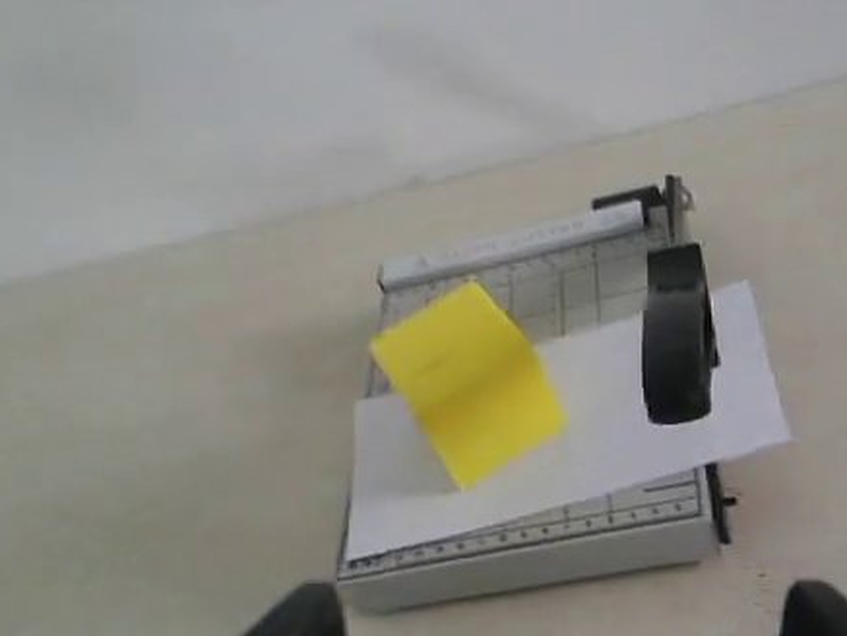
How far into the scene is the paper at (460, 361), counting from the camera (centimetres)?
42.3 centimetres.

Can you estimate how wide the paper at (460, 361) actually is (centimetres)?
5.9 centimetres.

